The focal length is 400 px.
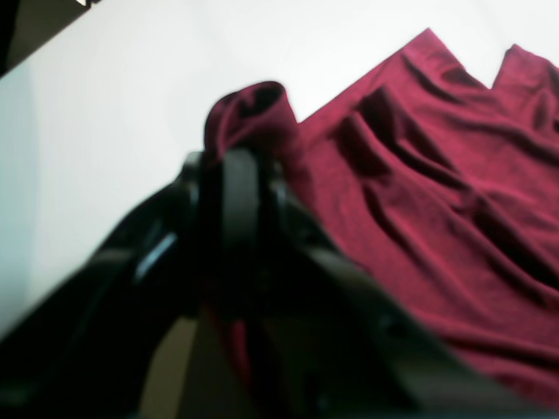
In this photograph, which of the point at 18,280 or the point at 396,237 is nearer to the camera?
the point at 18,280

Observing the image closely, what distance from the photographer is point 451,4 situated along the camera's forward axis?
399mm

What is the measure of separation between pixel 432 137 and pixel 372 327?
29.7 centimetres

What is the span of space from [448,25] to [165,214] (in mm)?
386

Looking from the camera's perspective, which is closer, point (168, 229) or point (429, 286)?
point (168, 229)

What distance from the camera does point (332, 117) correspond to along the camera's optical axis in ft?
1.00

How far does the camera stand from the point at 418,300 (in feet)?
0.89

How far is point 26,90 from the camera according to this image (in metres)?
0.24

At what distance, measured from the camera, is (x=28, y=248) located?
0.675 ft

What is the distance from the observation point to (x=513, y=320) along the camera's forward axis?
287mm

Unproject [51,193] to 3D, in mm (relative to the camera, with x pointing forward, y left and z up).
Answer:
(220, 135, 9)

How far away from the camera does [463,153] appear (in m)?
0.34

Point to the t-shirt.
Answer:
(251, 109)

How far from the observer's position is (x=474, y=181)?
0.32 meters

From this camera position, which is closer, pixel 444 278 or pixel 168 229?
pixel 168 229

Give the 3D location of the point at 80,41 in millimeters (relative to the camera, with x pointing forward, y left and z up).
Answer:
(260, 139, 118)

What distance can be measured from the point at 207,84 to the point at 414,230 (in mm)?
175

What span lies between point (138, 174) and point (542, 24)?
42.5 centimetres
